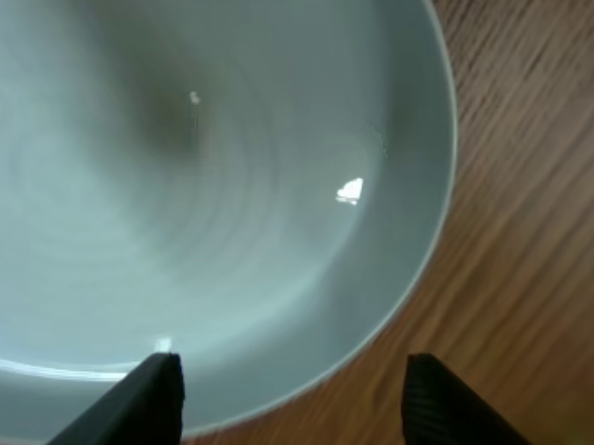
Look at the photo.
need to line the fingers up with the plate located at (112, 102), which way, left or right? Easy: left.
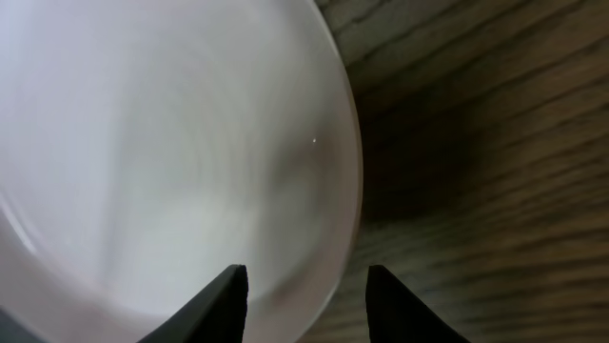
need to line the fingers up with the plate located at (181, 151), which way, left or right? Easy: left.
